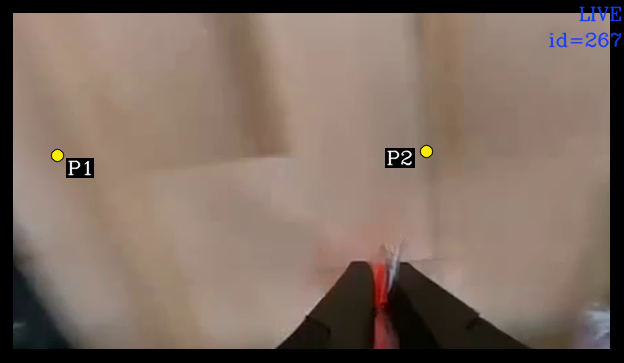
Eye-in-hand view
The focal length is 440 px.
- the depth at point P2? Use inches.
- The estimated depth of point P2 from the camera is 4.3 in.
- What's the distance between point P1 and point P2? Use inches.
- Going straight from point P1 to point P2 covers 4.0 in.
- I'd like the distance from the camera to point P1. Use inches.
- The camera sees point P1 at a depth of 4.9 in.
